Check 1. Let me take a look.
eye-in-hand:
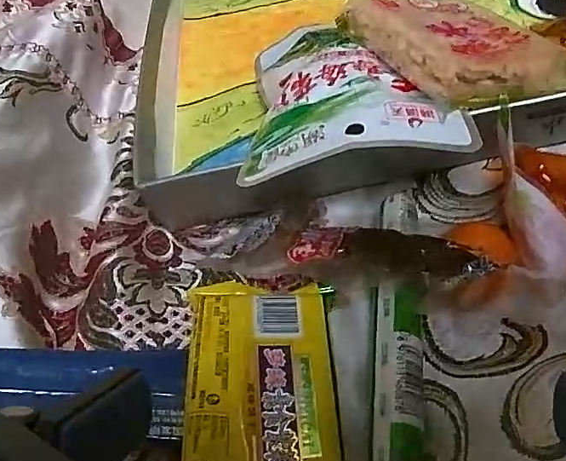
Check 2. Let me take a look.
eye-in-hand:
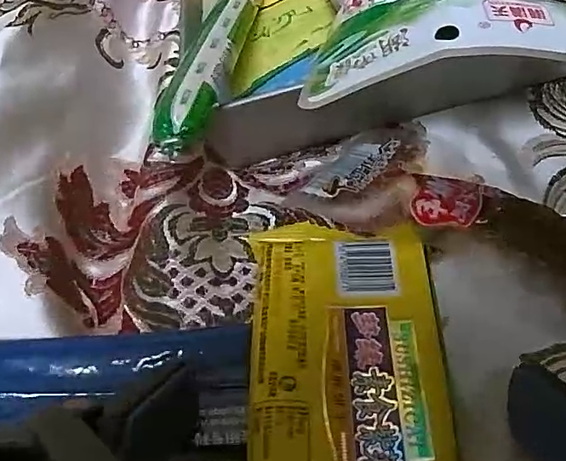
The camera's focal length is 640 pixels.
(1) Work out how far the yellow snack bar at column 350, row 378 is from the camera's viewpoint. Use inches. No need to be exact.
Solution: 6
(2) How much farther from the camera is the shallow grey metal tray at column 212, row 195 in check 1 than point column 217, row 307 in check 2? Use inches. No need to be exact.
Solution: 3
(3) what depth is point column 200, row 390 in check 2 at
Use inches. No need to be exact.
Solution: 6
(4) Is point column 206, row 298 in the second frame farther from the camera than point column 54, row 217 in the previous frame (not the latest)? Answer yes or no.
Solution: No.
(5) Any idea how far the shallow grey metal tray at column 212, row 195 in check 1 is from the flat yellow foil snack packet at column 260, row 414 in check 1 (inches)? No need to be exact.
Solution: 4
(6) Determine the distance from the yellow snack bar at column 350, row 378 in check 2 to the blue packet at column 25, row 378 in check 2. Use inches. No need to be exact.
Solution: 4
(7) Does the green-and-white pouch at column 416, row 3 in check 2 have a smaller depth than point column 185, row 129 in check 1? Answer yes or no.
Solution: Yes.
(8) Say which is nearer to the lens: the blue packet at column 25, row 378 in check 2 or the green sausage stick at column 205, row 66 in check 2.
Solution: blue packet
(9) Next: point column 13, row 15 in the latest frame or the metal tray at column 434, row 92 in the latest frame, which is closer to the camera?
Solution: metal tray at column 434, row 92 in the latest frame
